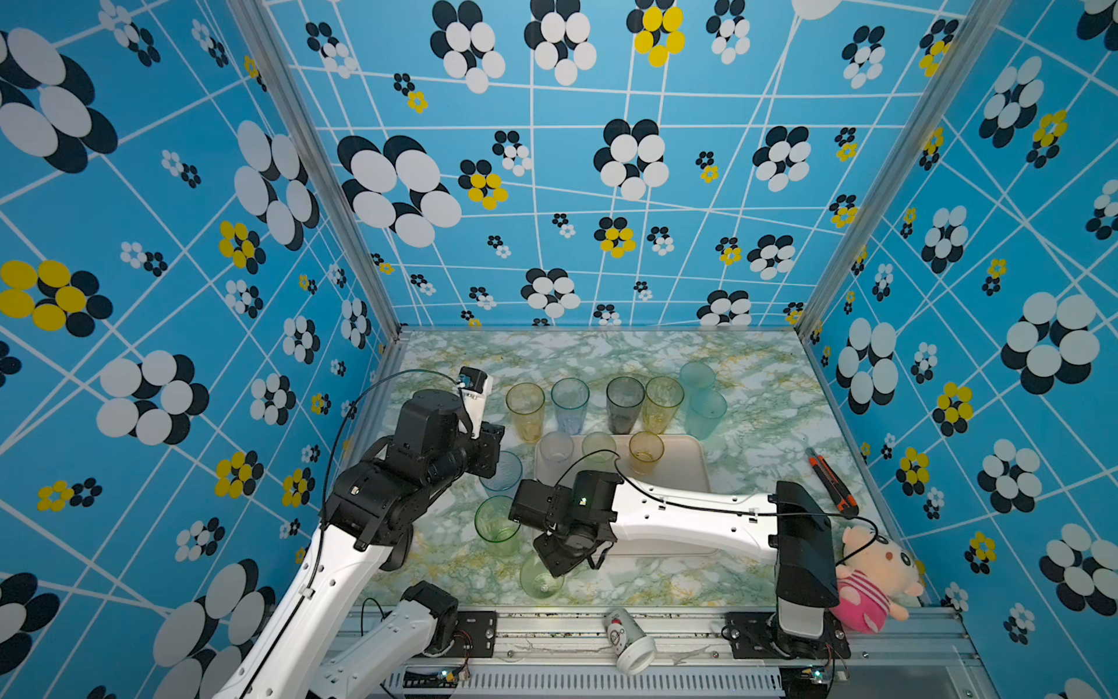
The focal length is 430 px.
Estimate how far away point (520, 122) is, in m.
0.855
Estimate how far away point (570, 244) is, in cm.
106.0
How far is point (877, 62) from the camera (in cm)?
76.8
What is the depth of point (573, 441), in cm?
90.5
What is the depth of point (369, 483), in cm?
43.9
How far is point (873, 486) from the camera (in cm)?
97.5
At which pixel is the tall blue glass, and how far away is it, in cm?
(570, 395), 98.4 cm
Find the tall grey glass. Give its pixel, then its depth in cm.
(625, 396), 97.8 cm
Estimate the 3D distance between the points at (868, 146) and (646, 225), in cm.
46.9
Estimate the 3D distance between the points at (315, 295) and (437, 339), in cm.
35.1
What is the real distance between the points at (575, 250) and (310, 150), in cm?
59.2
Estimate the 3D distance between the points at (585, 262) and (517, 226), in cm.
19.6
